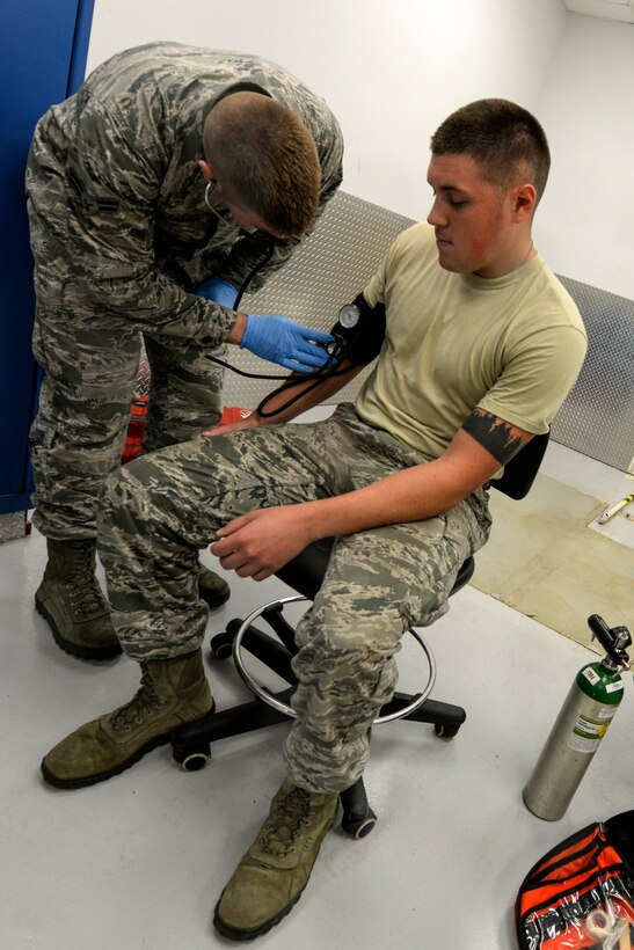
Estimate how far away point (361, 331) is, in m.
1.683
